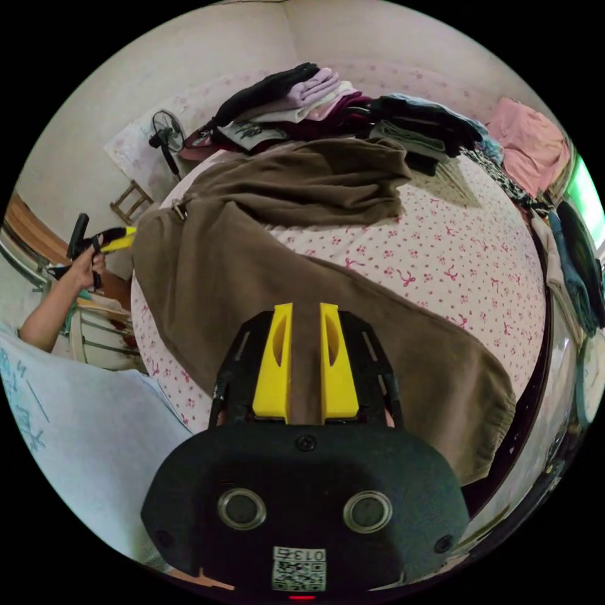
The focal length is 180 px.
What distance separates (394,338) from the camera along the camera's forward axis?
218 millimetres

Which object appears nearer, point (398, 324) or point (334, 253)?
point (398, 324)

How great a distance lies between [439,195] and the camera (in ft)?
0.999

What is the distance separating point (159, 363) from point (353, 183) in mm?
508

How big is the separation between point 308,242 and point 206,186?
1.144 feet

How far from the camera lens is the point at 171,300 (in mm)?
283

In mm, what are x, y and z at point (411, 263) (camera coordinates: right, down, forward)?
(177, -71, 256)

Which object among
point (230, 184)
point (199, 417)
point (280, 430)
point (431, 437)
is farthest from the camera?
point (230, 184)

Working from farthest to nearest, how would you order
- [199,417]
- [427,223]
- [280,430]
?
1. [427,223]
2. [199,417]
3. [280,430]

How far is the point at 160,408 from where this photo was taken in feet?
0.761

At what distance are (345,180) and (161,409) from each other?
0.554 meters

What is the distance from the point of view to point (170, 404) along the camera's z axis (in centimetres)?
23.4

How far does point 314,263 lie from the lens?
265mm

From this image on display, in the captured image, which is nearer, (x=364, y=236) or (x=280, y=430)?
(x=280, y=430)

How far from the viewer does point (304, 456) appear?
0.041 m

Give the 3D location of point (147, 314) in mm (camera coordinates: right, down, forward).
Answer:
(-359, 17, 311)

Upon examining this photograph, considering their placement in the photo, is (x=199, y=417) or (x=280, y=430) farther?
(x=199, y=417)

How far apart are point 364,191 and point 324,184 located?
82mm

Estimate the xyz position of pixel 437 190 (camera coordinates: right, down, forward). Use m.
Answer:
(0.339, -0.295, 0.311)

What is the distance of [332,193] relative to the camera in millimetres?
276

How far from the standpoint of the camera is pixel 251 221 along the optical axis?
0.287 m

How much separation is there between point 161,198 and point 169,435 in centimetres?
205.4

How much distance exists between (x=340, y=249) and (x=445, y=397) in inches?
11.05
